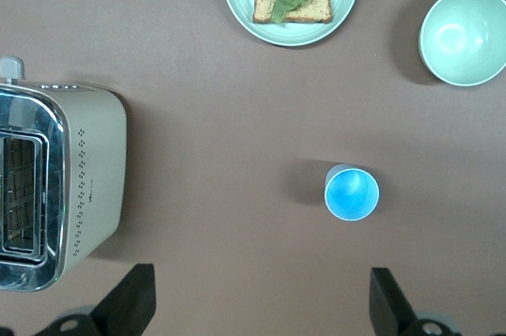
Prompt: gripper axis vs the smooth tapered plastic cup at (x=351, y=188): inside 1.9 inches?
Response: No.

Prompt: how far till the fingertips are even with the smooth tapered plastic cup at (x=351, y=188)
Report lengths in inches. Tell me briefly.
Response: Approximately 16.4 inches.

